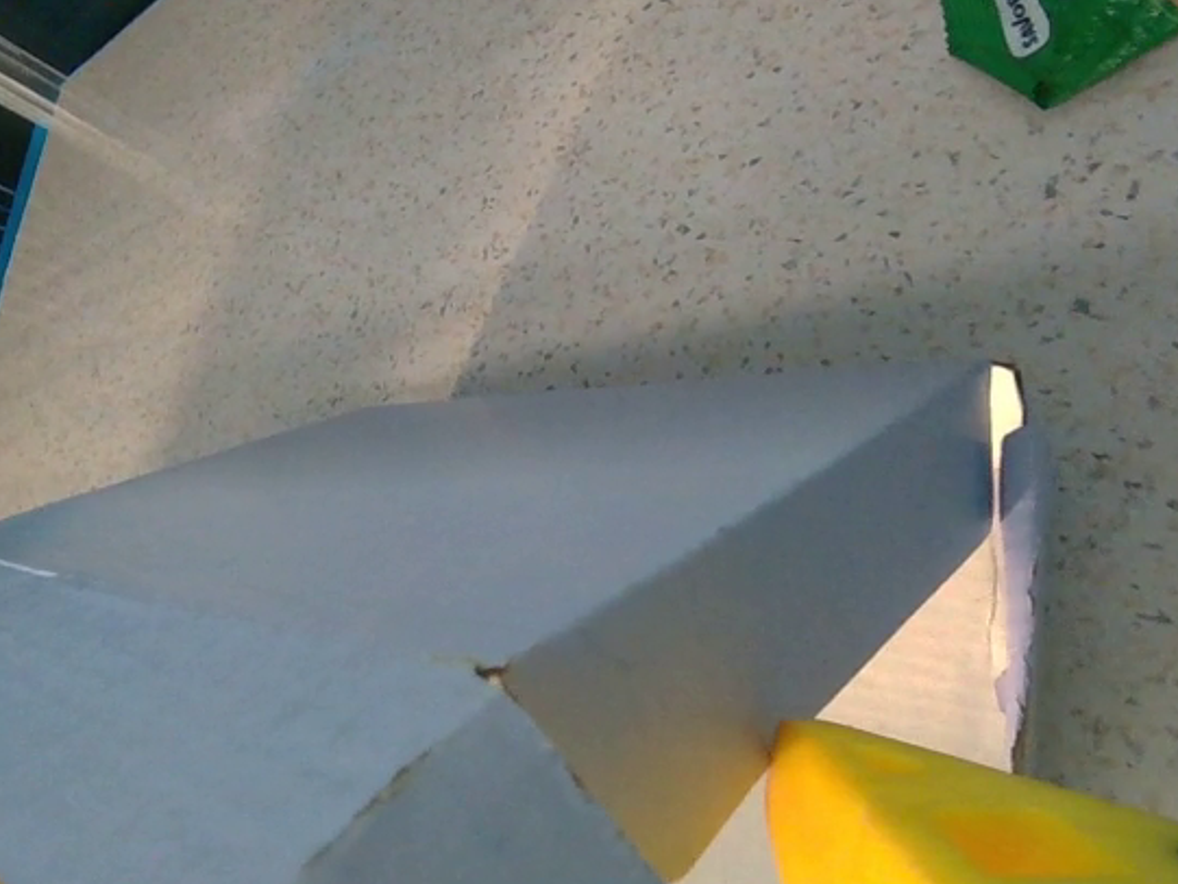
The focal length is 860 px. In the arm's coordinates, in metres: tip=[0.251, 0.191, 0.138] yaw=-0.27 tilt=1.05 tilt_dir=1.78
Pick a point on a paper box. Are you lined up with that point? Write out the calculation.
Paper box: pixel (401, 682)
Spot straight below the gripper: (516, 767)
Error right in the image: about 0.011 m (measured parallel to the ground, though from here the point appears left of the landing spot)
Error up in the image: about 0.004 m
Image right, in the arm's axes = (cos(yaw), sin(yaw)) = (cos(-0.27), sin(-0.27)) = (0.964, -0.267)
Image up, in the arm's axes = (-sin(yaw), cos(yaw)) = (0.267, 0.964)
Move = error right * image right + error up * image up = 0.011 * (0.964, -0.267) + 0.004 * (0.267, 0.964) = (0.012, 0.001) m
New position = tip + move = (0.251, 0.191) + (0.012, 0.001) = (0.263, 0.192) m
Length of the move = sqrt(0.012^2 + 0.001^2) = 0.012 m
Lined up (within 0.02 m)? 0.012 < 0.02, so yes
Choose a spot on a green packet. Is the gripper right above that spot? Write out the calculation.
Green packet: pixel (1050, 1)
Spot straight below the gripper: (516, 767)
Error right in the image: about 0.073 m
Error up in the image: about 0.175 m
Image right, in the arm's axes = (cos(yaw), sin(yaw)) = (cos(-0.27), sin(-0.27)) = (0.964, -0.267)
Image up, in the arm's axes = (-sin(yaw), cos(yaw)) = (0.267, 0.964)
Move = error right * image right + error up * image up = 0.073 * (0.964, -0.267) + 0.175 * (0.267, 0.964) = (0.117, 0.149) m
New position = tip + move = (0.251, 0.191) + (0.117, 0.149) = (0.368, 0.340) m
Length of the move = sqrt(0.117^2 + 0.149^2) = 0.189 m
Lined up (within 0.02 m)? 0.189 >= 0.02, so no
